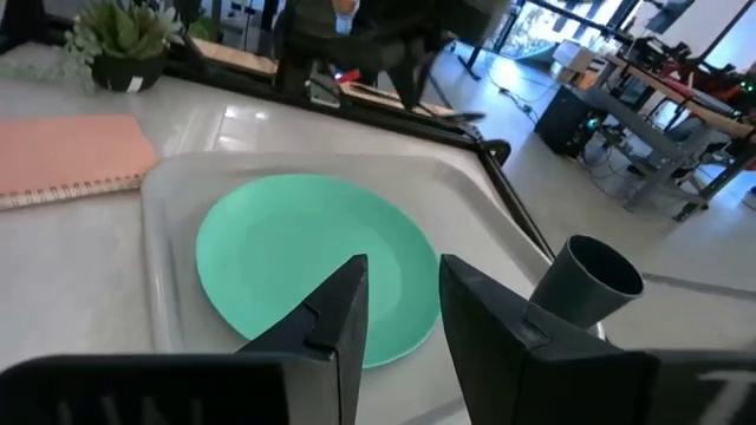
Robot, how far forward along the tool axis is the plate at [285, 229] from your fingertips?
27.5cm
The plate at [285, 229] - right of the hand or not? Answer yes or no.
No
